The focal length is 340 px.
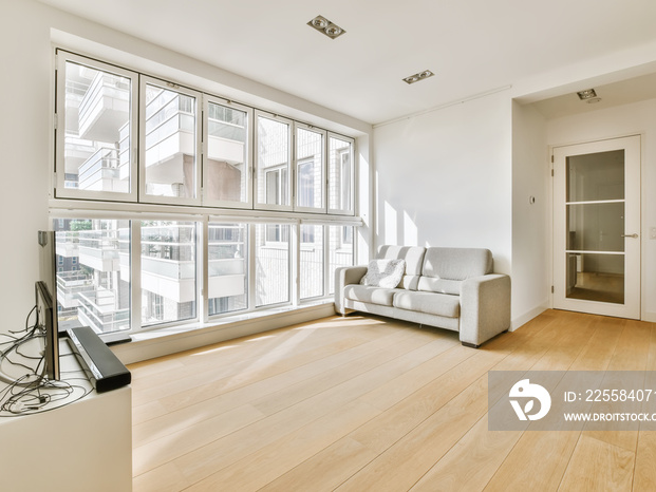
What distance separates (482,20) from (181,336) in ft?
11.8

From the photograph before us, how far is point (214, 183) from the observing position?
11.8 ft

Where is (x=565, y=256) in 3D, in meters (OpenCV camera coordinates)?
(3.27, 0.14, 4.78)

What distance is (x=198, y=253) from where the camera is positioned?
11.4ft

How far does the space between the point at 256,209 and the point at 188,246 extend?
867 millimetres

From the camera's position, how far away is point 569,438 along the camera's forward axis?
1813 mm

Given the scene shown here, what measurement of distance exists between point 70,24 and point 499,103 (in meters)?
4.06

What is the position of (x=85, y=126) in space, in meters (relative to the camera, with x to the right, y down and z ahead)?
(-2.01, -0.99, 2.78)

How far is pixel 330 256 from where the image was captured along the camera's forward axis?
5.02 m

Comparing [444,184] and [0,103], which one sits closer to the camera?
[0,103]

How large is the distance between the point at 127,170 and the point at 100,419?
8.12ft

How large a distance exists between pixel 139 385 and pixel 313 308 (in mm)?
2219

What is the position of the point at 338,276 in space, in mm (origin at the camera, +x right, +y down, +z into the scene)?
(136, 401, 4531)

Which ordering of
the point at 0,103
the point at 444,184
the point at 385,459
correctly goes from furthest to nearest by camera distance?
1. the point at 444,184
2. the point at 0,103
3. the point at 385,459

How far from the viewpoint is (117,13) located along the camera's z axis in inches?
98.7

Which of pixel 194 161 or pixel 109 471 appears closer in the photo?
pixel 109 471

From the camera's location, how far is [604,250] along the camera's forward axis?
4.51 meters

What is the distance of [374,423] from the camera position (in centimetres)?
192

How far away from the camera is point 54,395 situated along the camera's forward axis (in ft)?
3.83

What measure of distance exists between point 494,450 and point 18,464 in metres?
1.92

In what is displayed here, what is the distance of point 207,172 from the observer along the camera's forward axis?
11.4 ft

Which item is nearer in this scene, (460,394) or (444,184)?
(460,394)

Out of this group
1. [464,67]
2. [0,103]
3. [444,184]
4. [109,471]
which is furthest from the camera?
[444,184]
